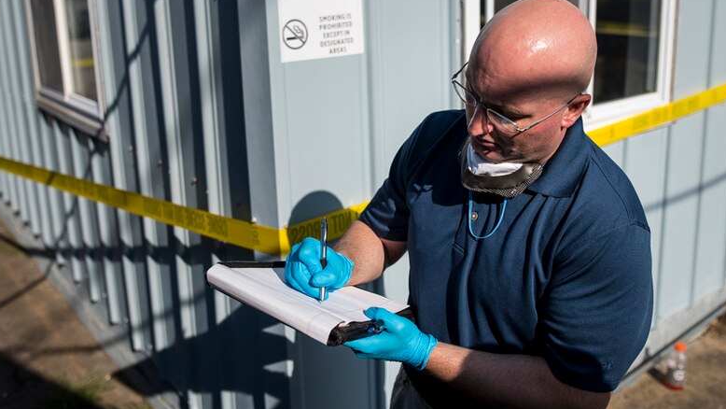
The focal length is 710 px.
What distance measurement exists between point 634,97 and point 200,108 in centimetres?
243

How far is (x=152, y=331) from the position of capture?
13.5 ft

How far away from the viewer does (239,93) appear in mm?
2608

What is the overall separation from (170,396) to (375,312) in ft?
9.02

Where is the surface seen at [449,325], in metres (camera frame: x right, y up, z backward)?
(0.23, -0.33, -1.94)

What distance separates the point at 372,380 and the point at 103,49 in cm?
224

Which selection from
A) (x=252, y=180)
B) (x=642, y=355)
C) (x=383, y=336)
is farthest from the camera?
(x=642, y=355)

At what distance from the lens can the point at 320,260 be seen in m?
2.01

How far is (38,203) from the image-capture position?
594cm

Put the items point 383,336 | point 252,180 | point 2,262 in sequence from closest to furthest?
point 383,336
point 252,180
point 2,262

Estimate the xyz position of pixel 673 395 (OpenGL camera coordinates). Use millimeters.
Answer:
(1825, -1121, -4259)

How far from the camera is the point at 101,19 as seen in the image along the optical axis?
12.1 feet

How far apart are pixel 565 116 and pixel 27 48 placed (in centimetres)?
477

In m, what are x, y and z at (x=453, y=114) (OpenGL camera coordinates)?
(0.27, 0.27, -2.14)

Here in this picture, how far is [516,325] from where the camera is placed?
1.80m

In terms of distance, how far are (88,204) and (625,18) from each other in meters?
3.54

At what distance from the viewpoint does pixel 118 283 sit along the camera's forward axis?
4498mm

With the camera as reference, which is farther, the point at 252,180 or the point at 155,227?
the point at 155,227

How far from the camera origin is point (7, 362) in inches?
187

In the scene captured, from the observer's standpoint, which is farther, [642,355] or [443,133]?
[642,355]

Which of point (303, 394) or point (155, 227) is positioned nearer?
point (303, 394)

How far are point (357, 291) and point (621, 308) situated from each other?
74 cm

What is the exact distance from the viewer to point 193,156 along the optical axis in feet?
10.0
